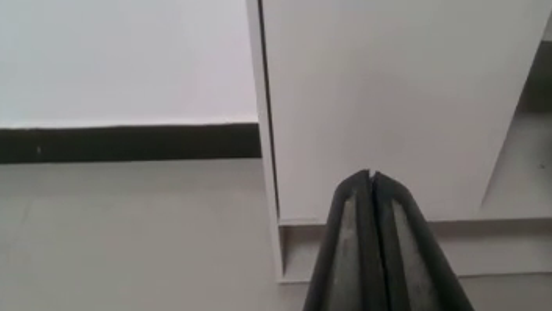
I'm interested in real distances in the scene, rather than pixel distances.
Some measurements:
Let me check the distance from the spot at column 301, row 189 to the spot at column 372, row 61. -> They're about 154 millimetres apart.
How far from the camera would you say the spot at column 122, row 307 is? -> Looks like 619 millimetres.
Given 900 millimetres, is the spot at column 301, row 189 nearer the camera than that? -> yep
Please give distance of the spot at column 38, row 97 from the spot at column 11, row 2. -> About 126 millimetres apart.
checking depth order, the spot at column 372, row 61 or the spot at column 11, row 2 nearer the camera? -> The spot at column 372, row 61, by the look of it.
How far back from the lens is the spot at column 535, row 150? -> Somewhere near 599 millimetres.
